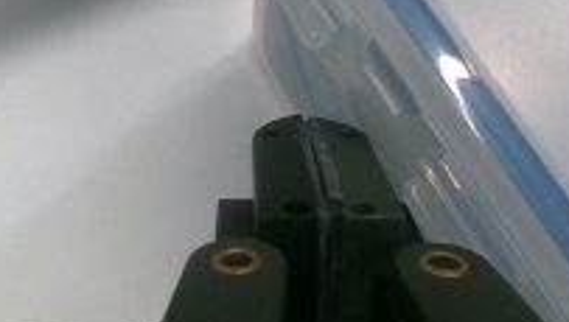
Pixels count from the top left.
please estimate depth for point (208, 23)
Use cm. 15.9 cm or so.
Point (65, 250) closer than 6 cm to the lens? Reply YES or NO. NO
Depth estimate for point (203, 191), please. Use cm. That's 14.0 cm.
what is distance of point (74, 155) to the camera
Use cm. 14.0 cm, roughly.
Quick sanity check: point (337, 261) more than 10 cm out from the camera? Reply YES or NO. NO
